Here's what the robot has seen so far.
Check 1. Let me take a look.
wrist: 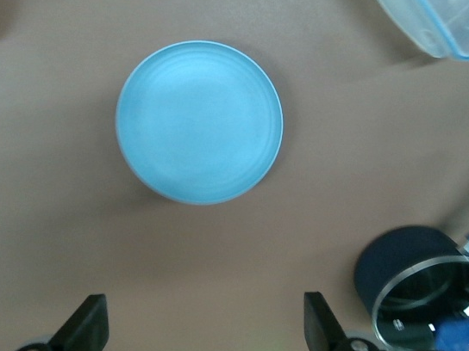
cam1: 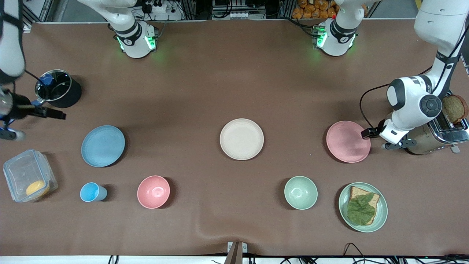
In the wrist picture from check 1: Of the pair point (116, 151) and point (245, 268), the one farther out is point (245, 268).
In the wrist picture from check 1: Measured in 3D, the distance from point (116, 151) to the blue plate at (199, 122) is 5 in.
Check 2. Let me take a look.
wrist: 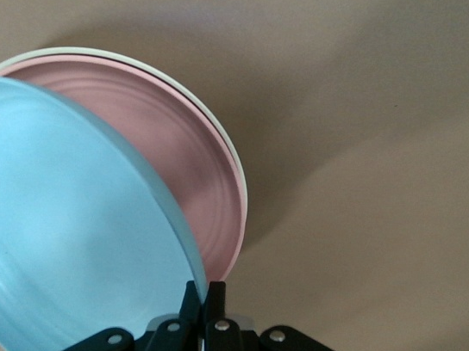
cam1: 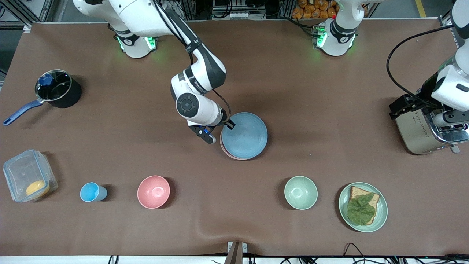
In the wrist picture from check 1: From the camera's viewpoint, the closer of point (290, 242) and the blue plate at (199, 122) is the blue plate at (199, 122).
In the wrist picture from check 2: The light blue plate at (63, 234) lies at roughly 7 in from the camera.
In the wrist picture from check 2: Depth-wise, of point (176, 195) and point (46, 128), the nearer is point (46, 128).
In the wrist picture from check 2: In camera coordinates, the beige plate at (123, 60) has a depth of 7 in.
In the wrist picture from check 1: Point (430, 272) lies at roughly 18 in from the camera.
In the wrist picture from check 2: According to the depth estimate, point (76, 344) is 4 in from the camera.
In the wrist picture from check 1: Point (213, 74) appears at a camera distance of 15 in.
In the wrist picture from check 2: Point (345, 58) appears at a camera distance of 8 in.
